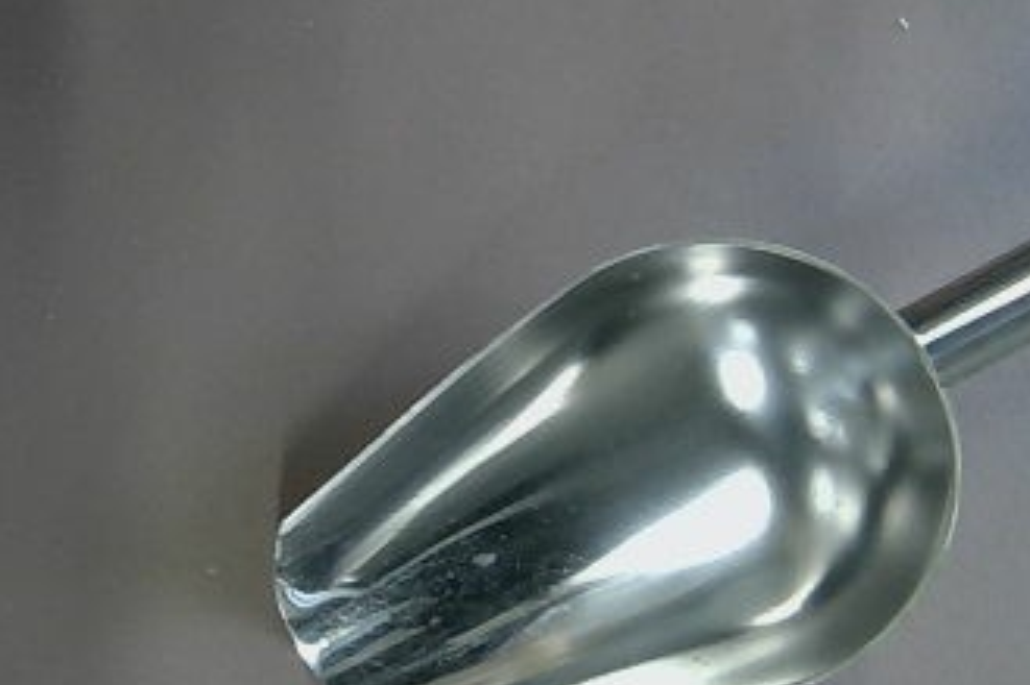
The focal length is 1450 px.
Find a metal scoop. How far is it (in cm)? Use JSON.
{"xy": [624, 514], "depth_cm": 30.9}
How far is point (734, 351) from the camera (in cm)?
30.3
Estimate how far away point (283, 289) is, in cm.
33.1
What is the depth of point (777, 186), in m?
0.330
